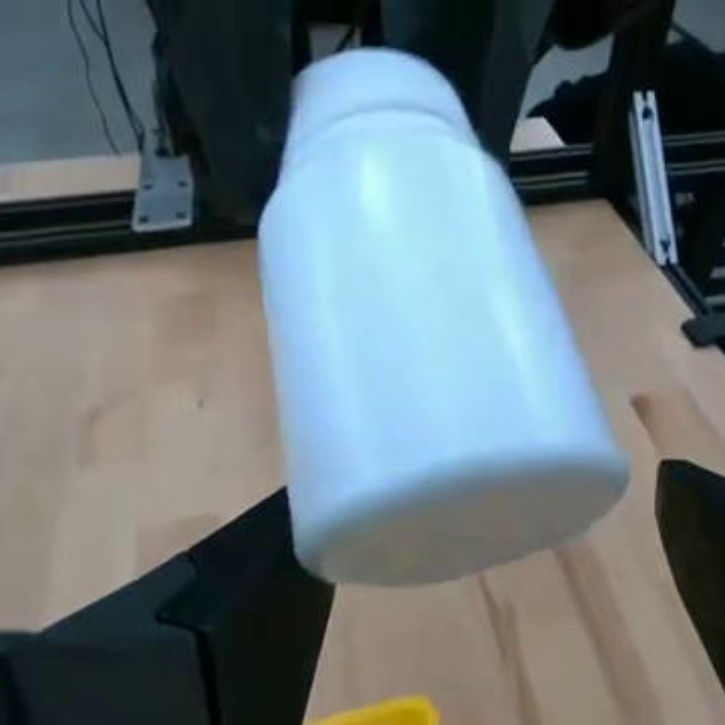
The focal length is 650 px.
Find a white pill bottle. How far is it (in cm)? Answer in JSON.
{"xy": [458, 466], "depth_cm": 6.4}
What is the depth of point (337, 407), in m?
0.070
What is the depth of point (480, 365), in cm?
6.8
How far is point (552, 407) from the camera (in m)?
0.068
